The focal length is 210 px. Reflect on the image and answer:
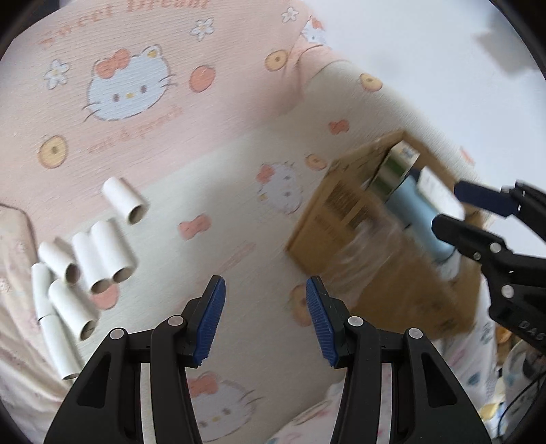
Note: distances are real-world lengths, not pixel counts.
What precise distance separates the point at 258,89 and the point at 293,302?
1.642 feet

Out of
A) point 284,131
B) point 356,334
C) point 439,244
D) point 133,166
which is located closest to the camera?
point 356,334

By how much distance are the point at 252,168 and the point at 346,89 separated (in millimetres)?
290

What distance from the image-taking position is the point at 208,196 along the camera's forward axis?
380mm

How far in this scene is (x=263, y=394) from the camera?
227 mm

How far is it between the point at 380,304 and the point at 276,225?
222mm

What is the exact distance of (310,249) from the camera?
0.944ft

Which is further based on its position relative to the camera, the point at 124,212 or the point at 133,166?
the point at 133,166

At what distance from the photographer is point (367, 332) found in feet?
0.217

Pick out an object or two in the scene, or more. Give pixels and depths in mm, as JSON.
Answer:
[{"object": "pink cartoon-cat blanket", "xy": [240, 157], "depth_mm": 450}, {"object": "open brown cardboard box", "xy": [345, 218], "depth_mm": 208}]

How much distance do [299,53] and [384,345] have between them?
58.9 cm

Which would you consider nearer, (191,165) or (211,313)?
(211,313)

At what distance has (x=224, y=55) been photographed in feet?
1.148

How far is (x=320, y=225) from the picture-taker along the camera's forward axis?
245mm

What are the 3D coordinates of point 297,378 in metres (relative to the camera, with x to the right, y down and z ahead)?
(0.040, 0.219, 0.247)

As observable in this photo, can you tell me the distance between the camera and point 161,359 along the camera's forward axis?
2.04 inches

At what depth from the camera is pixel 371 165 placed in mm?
291

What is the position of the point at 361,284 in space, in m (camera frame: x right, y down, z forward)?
(0.113, 0.070, 0.234)
